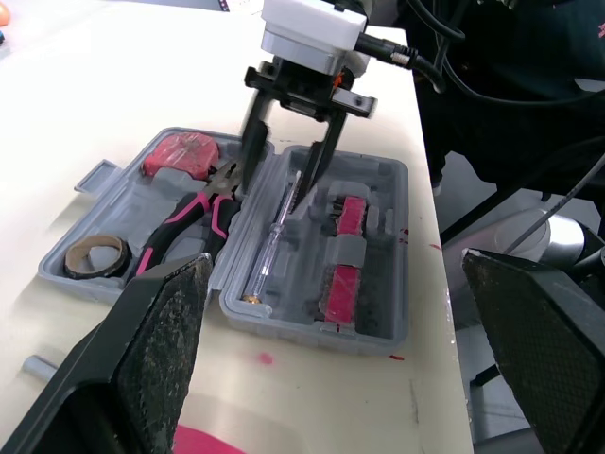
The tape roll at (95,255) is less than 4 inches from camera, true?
no
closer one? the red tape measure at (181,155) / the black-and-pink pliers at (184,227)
black-and-pink pliers
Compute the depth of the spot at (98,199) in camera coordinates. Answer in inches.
11.4
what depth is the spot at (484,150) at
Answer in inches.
34.9
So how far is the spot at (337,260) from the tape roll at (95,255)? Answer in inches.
6.5
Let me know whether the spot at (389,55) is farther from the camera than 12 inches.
no
